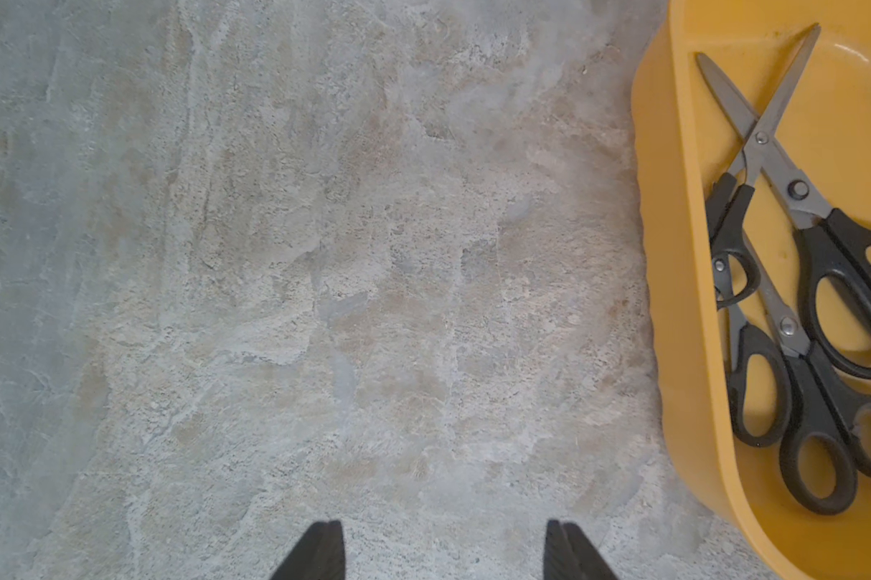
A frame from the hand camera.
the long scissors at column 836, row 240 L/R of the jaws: Right.
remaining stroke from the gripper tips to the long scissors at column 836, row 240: 15 centimetres.
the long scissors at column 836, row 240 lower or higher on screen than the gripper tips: Higher.
